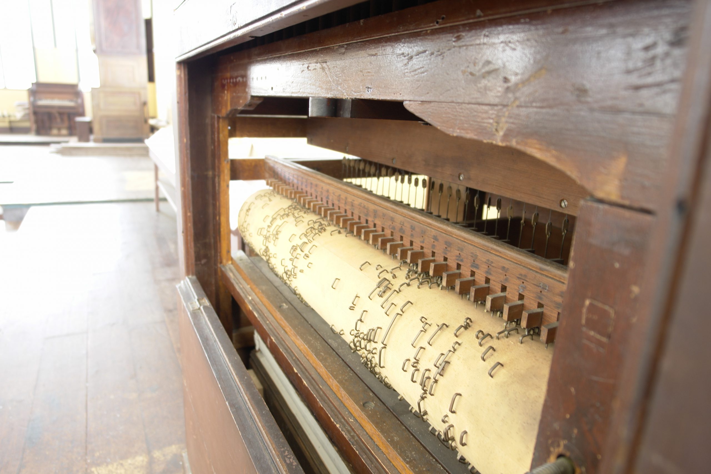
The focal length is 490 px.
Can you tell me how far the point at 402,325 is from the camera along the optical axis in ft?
3.34

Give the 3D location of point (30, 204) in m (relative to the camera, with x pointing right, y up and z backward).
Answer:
(-3.74, 0.37, -5.62)

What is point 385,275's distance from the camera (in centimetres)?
118

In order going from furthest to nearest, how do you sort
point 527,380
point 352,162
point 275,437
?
1. point 352,162
2. point 275,437
3. point 527,380

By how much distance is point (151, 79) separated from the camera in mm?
12016

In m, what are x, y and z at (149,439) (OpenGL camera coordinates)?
(-0.92, -0.90, -2.18)

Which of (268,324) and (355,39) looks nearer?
(355,39)

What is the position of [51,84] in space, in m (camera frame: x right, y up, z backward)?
(-7.72, 3.88, -12.39)

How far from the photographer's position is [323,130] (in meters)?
2.18

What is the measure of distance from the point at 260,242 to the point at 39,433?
4.40 feet

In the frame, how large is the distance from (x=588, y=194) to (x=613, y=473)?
86 centimetres

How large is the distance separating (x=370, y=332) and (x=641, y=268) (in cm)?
75

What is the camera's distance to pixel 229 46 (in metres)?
1.52

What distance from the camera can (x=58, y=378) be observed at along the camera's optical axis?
2523 millimetres

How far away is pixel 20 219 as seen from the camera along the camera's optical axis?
18.2 feet

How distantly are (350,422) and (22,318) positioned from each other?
2938 mm

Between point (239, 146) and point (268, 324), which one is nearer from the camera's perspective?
point (268, 324)

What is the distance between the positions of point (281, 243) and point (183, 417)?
1.22m

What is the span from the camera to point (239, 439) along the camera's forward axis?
46.9 inches

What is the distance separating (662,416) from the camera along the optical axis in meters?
0.31

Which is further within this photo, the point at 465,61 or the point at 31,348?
the point at 31,348

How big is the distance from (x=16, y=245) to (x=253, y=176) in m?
3.48

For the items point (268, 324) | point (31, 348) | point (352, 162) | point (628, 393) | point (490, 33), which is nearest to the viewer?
point (628, 393)
